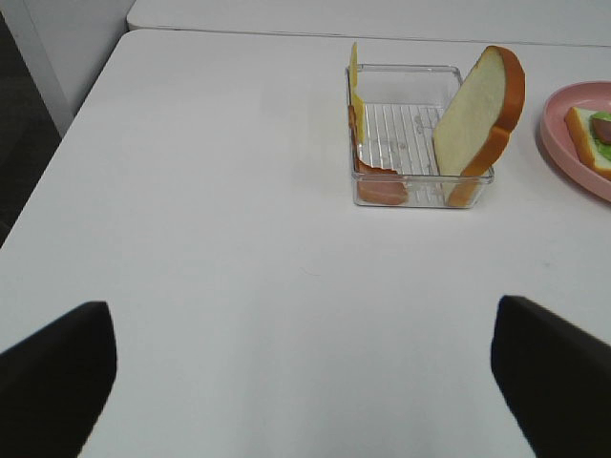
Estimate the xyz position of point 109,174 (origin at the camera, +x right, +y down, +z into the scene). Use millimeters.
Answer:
(-204, -35, 496)

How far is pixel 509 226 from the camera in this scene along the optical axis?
46.4 cm

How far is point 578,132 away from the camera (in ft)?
1.759

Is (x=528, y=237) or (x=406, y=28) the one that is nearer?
(x=528, y=237)

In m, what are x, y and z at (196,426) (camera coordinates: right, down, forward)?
(-0.076, 0.153, 0.333)

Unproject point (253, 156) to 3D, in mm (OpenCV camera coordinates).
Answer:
(-56, -56, 520)

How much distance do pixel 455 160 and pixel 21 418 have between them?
445 mm

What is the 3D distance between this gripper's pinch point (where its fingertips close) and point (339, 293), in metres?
0.292

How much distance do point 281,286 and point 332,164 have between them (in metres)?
0.165

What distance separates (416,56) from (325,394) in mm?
490

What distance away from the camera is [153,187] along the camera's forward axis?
0.484 metres

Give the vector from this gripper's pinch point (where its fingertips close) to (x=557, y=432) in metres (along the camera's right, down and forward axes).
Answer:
(0.051, 0.014, -0.025)

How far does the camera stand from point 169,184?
48.8cm

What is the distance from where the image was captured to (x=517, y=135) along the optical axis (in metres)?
0.558

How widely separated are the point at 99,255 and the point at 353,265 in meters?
0.229

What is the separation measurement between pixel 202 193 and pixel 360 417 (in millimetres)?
261

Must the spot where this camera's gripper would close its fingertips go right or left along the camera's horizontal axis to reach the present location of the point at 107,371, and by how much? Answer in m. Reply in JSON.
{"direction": "left", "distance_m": 0.048}

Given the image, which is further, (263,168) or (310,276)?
(263,168)

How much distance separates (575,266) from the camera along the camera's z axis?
43.4 cm

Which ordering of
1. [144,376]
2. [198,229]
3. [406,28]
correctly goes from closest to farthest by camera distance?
[144,376]
[198,229]
[406,28]

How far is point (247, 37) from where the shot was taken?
685 millimetres

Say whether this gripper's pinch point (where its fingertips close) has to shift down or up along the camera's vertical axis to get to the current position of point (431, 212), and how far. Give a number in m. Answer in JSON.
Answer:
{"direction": "up", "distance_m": 0.027}

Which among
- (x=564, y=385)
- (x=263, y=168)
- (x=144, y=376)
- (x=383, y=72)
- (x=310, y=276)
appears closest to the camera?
(x=564, y=385)

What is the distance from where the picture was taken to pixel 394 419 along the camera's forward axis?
339 mm

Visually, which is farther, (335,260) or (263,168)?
(263,168)

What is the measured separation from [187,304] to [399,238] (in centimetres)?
20.3

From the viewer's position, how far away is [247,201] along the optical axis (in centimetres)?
47.5
